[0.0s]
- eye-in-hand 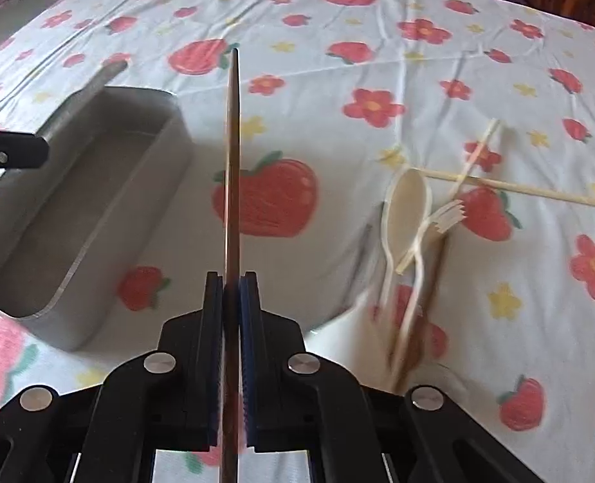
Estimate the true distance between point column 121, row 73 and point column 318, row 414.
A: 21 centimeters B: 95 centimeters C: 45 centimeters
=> C: 45 centimeters
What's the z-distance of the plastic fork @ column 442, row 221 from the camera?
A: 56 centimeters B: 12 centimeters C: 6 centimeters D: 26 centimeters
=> D: 26 centimeters
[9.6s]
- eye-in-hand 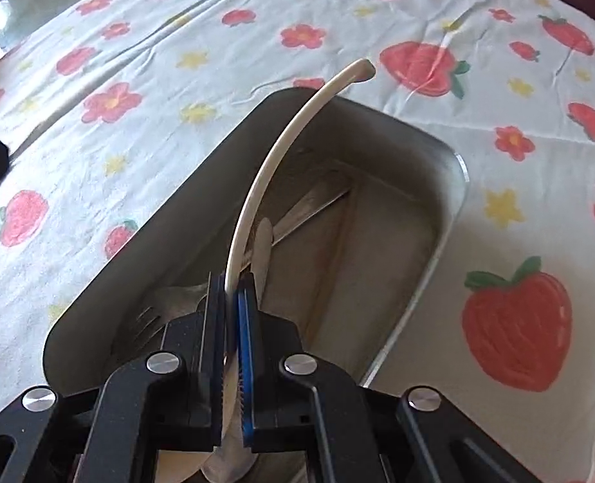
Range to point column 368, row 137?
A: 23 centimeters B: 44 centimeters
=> A: 23 centimeters
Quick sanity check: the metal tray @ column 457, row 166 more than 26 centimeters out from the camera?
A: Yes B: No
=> B: No
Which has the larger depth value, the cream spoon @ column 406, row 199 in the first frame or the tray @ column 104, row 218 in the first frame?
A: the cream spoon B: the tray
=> A: the cream spoon
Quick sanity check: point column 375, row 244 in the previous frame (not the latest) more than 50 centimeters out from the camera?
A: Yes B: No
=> B: No
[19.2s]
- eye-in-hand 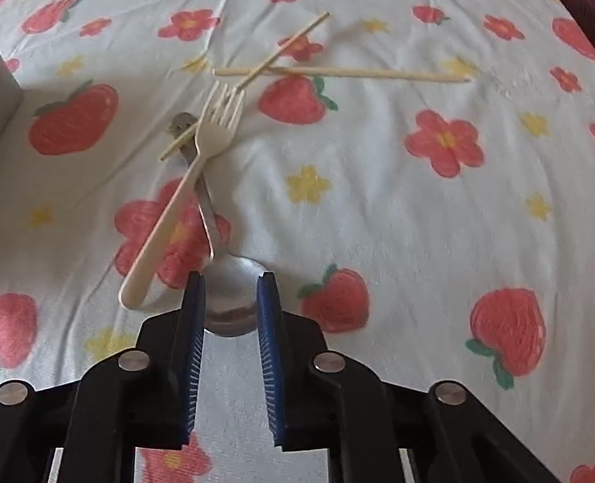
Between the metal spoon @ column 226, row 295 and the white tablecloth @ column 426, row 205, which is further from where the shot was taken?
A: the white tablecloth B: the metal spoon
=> A: the white tablecloth
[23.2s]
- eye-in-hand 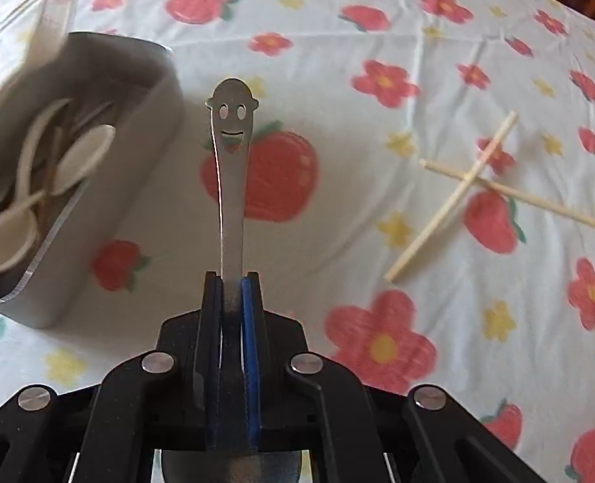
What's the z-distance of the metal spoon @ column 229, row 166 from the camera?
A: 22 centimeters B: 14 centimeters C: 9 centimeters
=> B: 14 centimeters
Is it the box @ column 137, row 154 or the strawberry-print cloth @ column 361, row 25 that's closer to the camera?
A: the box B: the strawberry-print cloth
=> A: the box
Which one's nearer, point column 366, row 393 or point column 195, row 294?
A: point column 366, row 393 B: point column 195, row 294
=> A: point column 366, row 393
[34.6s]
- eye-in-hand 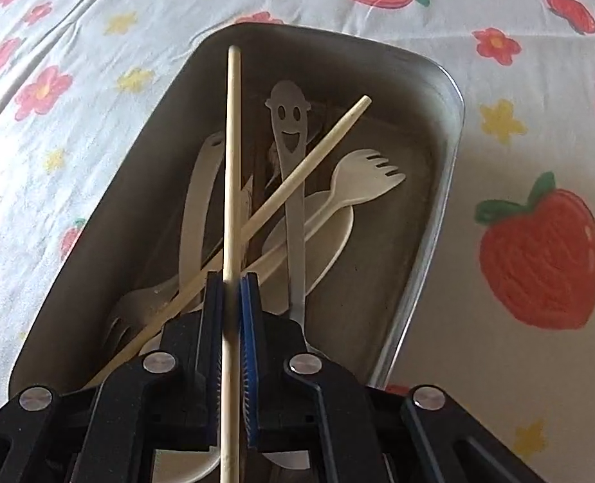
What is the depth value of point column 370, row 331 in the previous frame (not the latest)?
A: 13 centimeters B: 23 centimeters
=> B: 23 centimeters
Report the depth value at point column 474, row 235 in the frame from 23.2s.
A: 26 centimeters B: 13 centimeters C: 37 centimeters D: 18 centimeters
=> A: 26 centimeters
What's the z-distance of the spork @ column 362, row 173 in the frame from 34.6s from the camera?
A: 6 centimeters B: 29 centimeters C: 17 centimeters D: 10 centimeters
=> C: 17 centimeters
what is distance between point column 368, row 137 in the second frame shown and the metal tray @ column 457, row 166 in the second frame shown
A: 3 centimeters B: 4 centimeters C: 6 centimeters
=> C: 6 centimeters
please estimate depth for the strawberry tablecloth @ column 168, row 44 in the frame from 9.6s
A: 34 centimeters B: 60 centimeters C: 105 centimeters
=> A: 34 centimeters
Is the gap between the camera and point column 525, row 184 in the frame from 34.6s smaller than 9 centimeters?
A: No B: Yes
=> A: No
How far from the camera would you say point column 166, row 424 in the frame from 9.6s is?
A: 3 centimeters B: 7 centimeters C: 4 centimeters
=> B: 7 centimeters
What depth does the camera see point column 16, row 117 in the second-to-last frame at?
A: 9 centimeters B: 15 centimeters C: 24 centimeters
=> C: 24 centimeters
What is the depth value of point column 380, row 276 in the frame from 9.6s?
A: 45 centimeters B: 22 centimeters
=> B: 22 centimeters
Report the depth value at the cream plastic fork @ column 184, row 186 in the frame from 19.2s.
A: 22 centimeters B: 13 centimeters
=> A: 22 centimeters
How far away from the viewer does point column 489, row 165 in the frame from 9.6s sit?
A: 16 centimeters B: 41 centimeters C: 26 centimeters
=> C: 26 centimeters
